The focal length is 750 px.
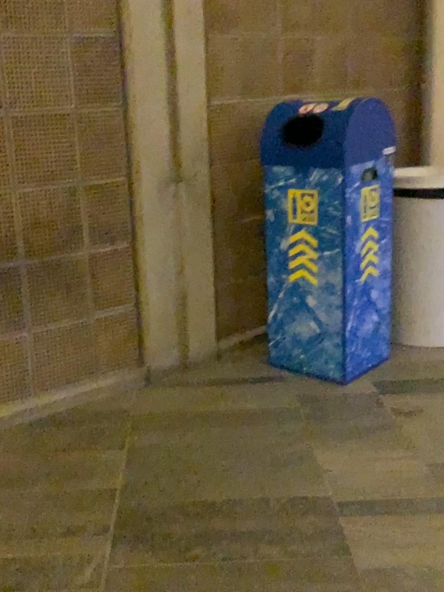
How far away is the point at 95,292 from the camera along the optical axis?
2766 millimetres

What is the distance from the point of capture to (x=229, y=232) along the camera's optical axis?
3126mm

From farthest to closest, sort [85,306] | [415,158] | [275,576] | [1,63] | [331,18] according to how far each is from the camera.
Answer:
[415,158]
[331,18]
[85,306]
[1,63]
[275,576]

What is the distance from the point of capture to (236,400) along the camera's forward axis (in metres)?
2.78

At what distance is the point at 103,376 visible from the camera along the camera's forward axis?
9.37 ft

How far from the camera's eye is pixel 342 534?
1.93 m

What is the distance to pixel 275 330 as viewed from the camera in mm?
3047

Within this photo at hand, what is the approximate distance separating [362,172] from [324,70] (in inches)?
34.5

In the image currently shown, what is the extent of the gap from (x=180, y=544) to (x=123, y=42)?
1.71 meters

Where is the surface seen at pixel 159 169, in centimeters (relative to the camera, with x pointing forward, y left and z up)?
(281, 24, 48)

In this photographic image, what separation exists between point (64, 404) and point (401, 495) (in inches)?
49.2

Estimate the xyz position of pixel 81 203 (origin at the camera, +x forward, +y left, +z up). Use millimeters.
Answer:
(2658, 502, 329)

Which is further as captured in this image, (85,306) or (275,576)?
(85,306)

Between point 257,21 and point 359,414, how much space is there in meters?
1.64

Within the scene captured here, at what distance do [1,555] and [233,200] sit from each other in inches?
67.4

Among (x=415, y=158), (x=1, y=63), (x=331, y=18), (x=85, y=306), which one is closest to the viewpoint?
(x=1, y=63)

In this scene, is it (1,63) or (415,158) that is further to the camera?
(415,158)

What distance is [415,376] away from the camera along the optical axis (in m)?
2.95

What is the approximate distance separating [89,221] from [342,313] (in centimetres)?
100

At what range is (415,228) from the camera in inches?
124

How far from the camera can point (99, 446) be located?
2.44 meters

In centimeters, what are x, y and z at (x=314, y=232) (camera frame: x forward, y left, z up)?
(281, -34, 24)
